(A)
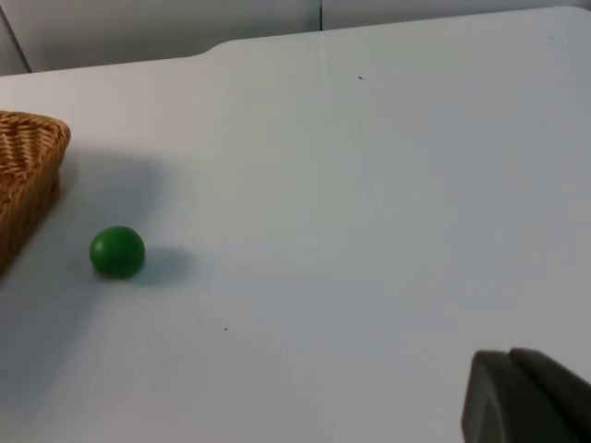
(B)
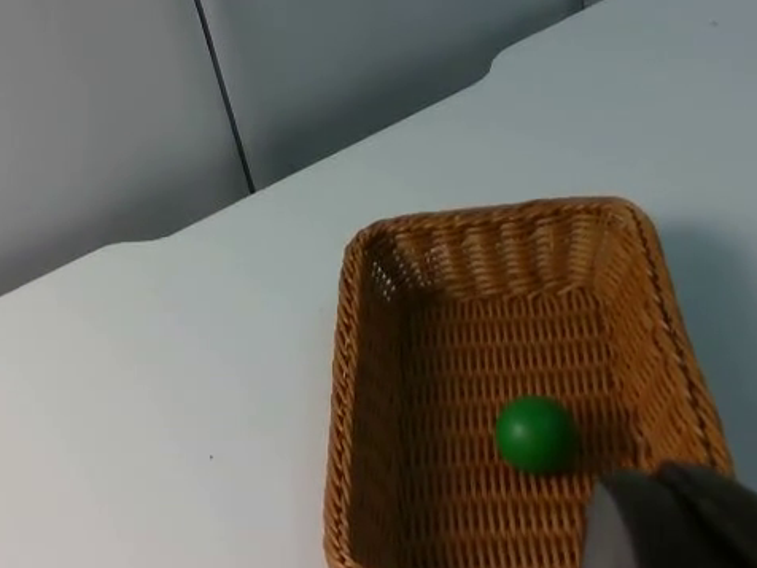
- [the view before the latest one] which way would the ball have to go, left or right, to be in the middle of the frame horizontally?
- right
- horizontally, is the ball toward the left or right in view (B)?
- right
